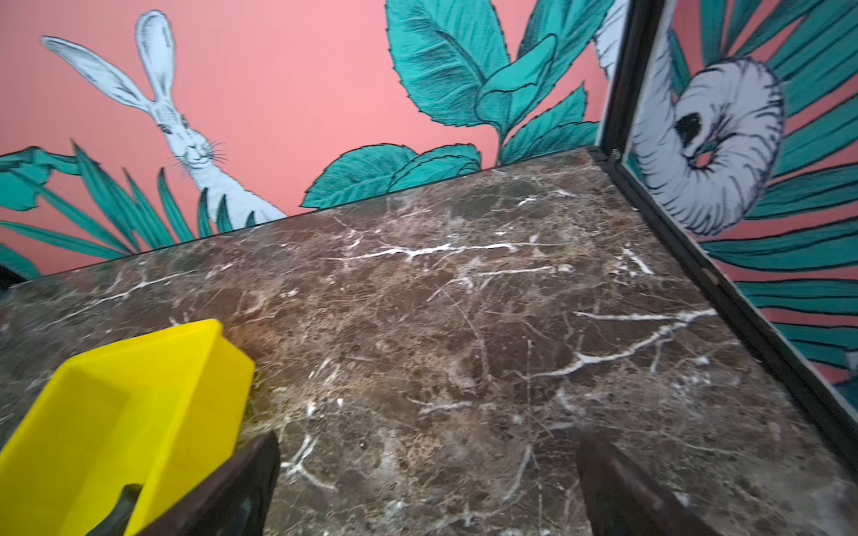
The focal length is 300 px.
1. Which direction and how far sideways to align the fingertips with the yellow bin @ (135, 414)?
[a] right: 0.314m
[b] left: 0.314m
[b] left: 0.314m
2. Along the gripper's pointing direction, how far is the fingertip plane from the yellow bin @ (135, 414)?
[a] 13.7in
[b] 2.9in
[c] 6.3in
[c] 6.3in
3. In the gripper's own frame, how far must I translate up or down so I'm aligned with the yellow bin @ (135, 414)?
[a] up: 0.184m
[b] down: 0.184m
[b] down: 0.184m
